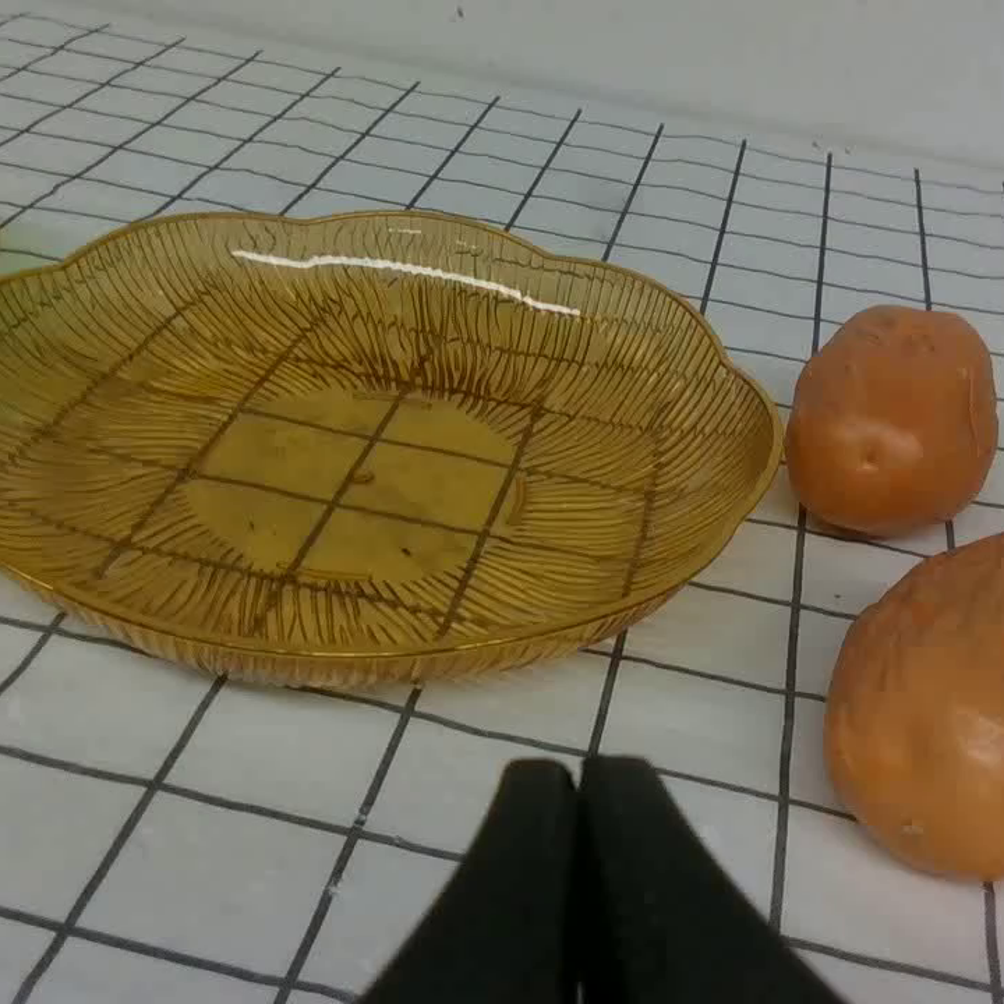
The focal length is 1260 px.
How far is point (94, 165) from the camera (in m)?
0.598
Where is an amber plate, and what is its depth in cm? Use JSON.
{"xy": [359, 448], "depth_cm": 41.5}
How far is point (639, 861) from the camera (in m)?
0.094
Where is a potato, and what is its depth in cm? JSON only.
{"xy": [972, 695], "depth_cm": 27.3}
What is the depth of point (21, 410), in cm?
39.2
